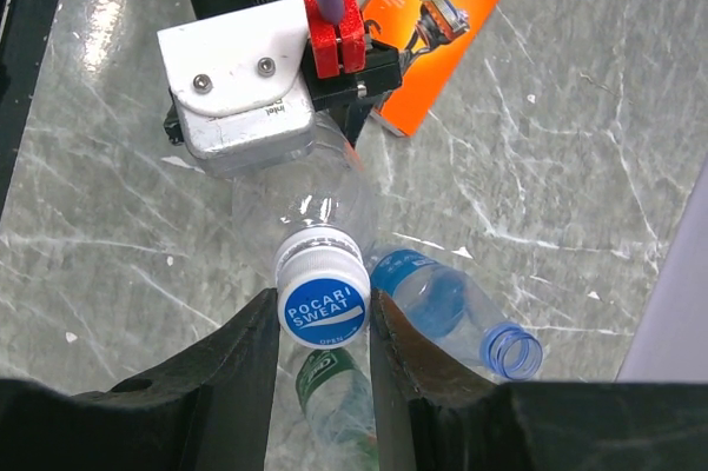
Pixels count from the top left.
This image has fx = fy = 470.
If the blue label at <437, 300> and the blue-and-white cap at <322, 302> were slid sideways until both sat on one line of sight from the camera, which would block the view of the other, the blue-and-white cap at <322, 302> or the blue label at <437, 300>?
[A] the blue label
[B] the blue-and-white cap
Answer:
[B]
A scan reads the image's pixels row by row starting from the bottom. Which does it reach first, the green-labelled bottle at <337, 406> or the blue-and-white cap at <322, 302>?
[A] the green-labelled bottle
[B] the blue-and-white cap
Answer:
[A]
Does reaching the green-labelled bottle at <337, 406> with the camera take a longer move than reaching the blue-and-white cap at <322, 302>?
[A] yes
[B] no
Answer:
[A]
Taking image rows numbered from the top, is the row of the blue-and-white cap at <322, 302> minus the row of the green-labelled bottle at <337, 406> negative or positive?
[A] positive
[B] negative
Answer:
[B]
Which direction, right or left as seen by the camera, moves the blue label at <437, 300> horizontally farther from the blue-and-white cap at <322, 302>?
[A] right
[B] left
Answer:
[A]
In standard pixel coordinates, does the blue label at <437, 300> have a smaller x-coordinate than the blue-and-white cap at <322, 302>?
[A] no
[B] yes
Answer:
[A]
